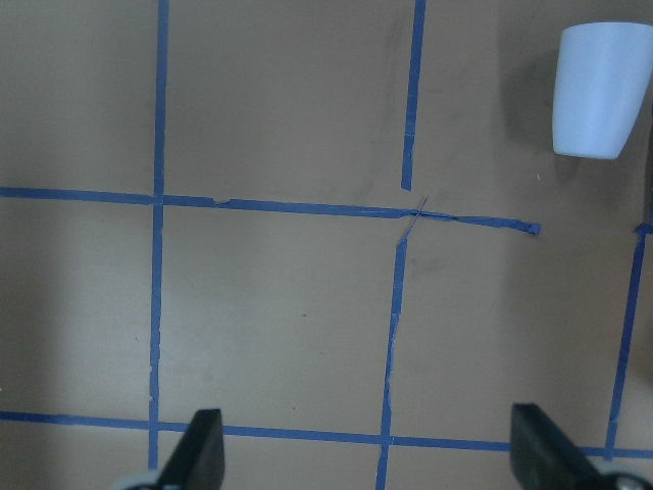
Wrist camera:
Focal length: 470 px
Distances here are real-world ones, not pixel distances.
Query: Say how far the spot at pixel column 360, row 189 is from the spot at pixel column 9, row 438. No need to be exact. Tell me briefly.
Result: 460 mm or so.
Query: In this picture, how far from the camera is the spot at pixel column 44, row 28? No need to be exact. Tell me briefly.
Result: Somewhere near 451 mm.
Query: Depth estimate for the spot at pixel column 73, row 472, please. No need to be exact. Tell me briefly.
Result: Maybe 511 mm.
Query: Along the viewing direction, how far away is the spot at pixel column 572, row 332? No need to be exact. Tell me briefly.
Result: Approximately 483 mm.
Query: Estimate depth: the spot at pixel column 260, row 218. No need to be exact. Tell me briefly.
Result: It's roughly 472 mm from the lens.
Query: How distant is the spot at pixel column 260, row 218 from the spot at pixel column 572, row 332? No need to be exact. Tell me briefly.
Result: About 338 mm apart.
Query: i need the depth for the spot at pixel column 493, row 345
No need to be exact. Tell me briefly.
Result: It's roughly 486 mm from the lens.
